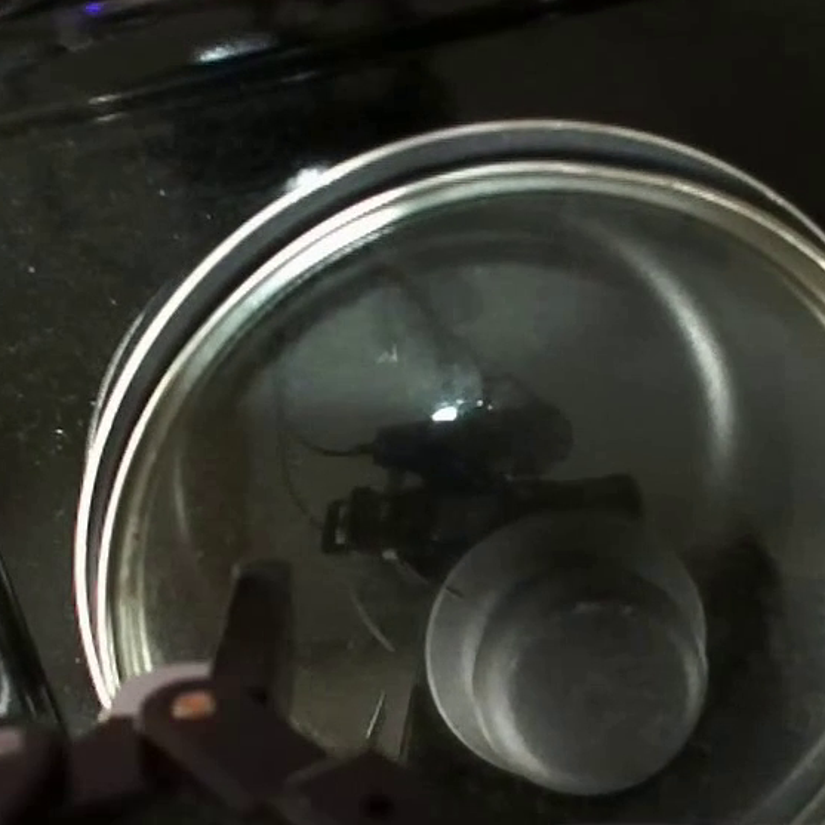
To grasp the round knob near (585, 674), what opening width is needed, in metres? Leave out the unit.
0.053
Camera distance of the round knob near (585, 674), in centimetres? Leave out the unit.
19.4
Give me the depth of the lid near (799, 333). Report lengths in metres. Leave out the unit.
0.257
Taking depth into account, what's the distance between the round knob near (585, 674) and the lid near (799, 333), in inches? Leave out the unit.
4.5
